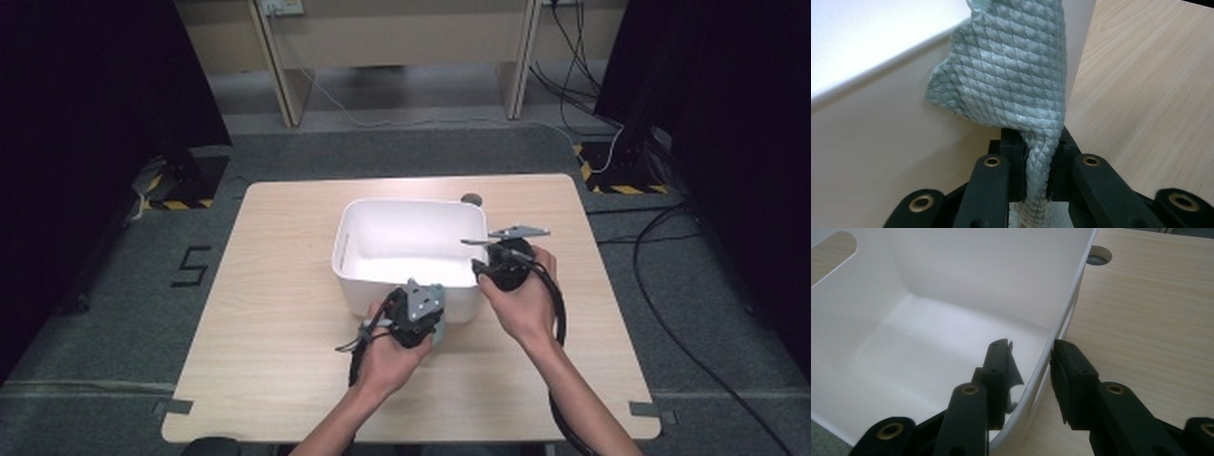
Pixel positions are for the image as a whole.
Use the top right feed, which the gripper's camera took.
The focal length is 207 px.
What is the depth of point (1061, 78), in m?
0.077
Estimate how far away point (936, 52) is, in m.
0.070
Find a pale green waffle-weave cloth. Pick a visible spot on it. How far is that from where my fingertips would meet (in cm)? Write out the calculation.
Where the fingertips would meet: at (1031, 125), depth ≈ 11.2 cm
Pale green waffle-weave cloth: at (1010, 71), depth ≈ 7.2 cm
Ahead = object depth − fingertip depth = 7.2 − 11.2 = -4.0 cm
Right of the fingertips ≈ -1.1 cm
Down from the fingertips ≈ -2.1 cm
Straight-line distance = √(ahead² + right² + down²) = √((-4.0)² + (-1.1)² + (-2.1)²) = 4.6 cm
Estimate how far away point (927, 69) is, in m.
0.072
